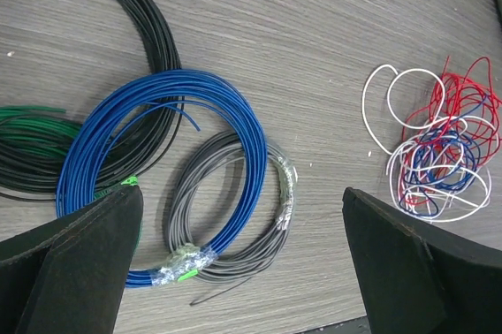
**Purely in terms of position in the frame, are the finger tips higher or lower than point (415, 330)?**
higher

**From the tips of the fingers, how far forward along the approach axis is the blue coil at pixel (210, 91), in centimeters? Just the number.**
9.2

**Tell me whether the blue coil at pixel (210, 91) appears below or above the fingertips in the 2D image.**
above

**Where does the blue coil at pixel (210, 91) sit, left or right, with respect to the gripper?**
left

